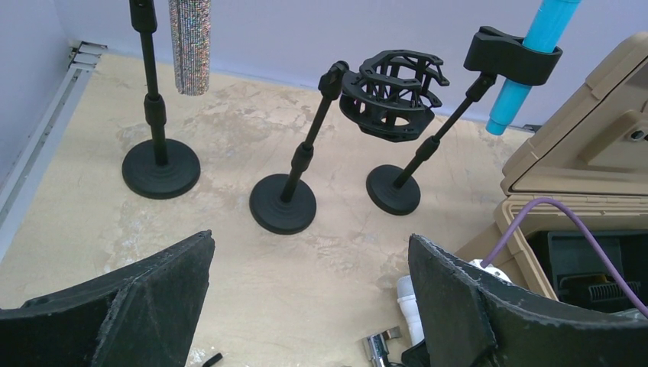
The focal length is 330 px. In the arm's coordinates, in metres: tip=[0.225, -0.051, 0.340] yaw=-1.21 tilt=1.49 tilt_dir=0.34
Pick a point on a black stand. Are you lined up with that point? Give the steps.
Black stand: at (160, 166)
Spot straight below the gripper: (245, 361)
Gap right in the picture ~ -0.166 m
Gap up in the picture ~ 0.254 m
Picture right, in the arm's axes = (cos(yaw), sin(yaw)) = (cos(-1.21), sin(-1.21)) = (0.353, -0.936)
Picture up, in the arm's axes = (-sin(yaw), cos(yaw)) = (0.936, 0.353)
Move = gap right * picture right + gap up * picture up = -0.166 * (0.353, -0.936) + 0.254 * (0.936, 0.353) = (0.179, 0.245) m
Goal = tip + move = (0.225, -0.051) + (0.179, 0.245) = (0.404, 0.194) m
Distance to move = sqrt(0.179**2 + 0.245**2) = 0.303 m
Lined up (within 0.02 m)? 0.303 >= 0.02, so no
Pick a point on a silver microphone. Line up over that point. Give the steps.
Silver microphone: at (196, 32)
Spot straight below the gripper: (245, 361)
Gap right in the picture ~ -0.110 m
Gap up in the picture ~ 0.254 m
Picture right, in the arm's axes = (cos(yaw), sin(yaw)) = (cos(-1.21), sin(-1.21)) = (0.353, -0.936)
Picture up, in the arm's axes = (-sin(yaw), cos(yaw)) = (0.936, 0.353)
Move = gap right * picture right + gap up * picture up = -0.110 * (0.353, -0.936) + 0.254 * (0.936, 0.353) = (0.199, 0.193) m
Goal = tip + move = (0.225, -0.051) + (0.199, 0.193) = (0.424, 0.142) m
Distance to move = sqrt(0.199**2 + 0.193**2) = 0.277 m
Lined up before the move (within 0.02 m)? 0.277 >= 0.02, so no
